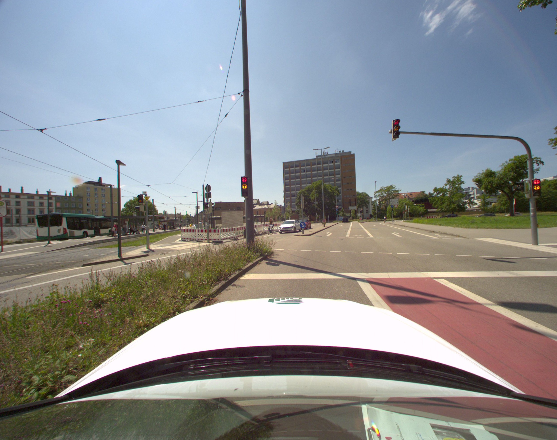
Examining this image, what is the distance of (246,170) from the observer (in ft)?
28.7

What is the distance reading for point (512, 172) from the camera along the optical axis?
36.8m

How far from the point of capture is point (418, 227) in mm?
25426

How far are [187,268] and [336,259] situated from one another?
5.35 m

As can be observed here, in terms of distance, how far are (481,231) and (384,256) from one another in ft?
50.3

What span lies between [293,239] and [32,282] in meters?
12.8

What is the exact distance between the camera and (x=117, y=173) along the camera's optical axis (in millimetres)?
10054

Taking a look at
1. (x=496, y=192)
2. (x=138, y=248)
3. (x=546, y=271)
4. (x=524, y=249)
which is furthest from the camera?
(x=496, y=192)

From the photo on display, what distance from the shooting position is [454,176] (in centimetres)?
7711

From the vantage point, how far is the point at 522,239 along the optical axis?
12.1 m

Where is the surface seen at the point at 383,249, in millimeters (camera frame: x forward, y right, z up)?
(10093, 4912, -1453)

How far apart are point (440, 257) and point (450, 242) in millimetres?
5804

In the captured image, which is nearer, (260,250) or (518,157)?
(260,250)

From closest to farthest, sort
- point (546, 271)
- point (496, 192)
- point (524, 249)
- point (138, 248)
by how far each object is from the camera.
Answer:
point (546, 271)
point (524, 249)
point (138, 248)
point (496, 192)

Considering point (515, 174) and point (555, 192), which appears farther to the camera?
point (555, 192)

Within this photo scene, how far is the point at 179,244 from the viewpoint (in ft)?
52.1

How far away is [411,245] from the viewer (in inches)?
436

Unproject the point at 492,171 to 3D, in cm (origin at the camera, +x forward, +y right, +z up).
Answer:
(4017, 4058, 900)

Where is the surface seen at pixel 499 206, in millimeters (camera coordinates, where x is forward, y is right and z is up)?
(63783, 66370, 3623)

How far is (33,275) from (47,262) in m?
3.78

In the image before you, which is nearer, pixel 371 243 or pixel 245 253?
pixel 245 253

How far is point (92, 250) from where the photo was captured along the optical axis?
48.8 ft

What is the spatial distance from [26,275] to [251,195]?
818cm
